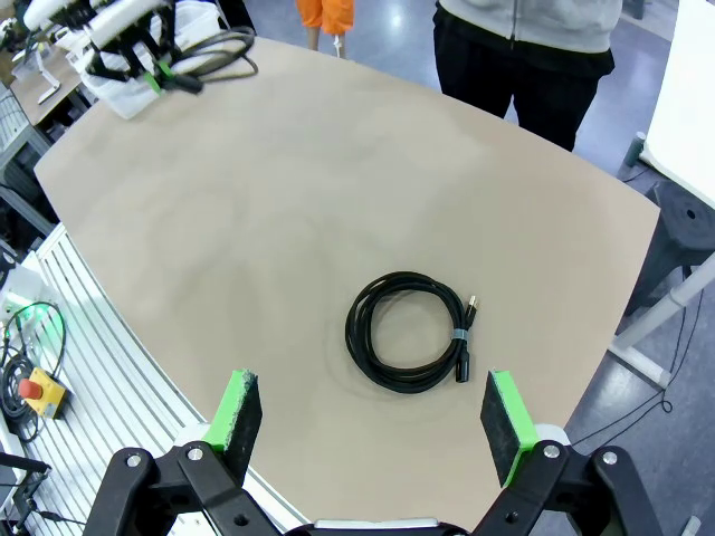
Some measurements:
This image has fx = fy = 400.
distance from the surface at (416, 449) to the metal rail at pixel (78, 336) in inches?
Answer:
Approximately 28.3 inches
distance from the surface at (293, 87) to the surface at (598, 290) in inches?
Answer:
Approximately 24.1 inches
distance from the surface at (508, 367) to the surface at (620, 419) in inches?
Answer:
Approximately 41.0 inches
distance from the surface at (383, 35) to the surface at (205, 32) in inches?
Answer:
Approximately 74.5 inches
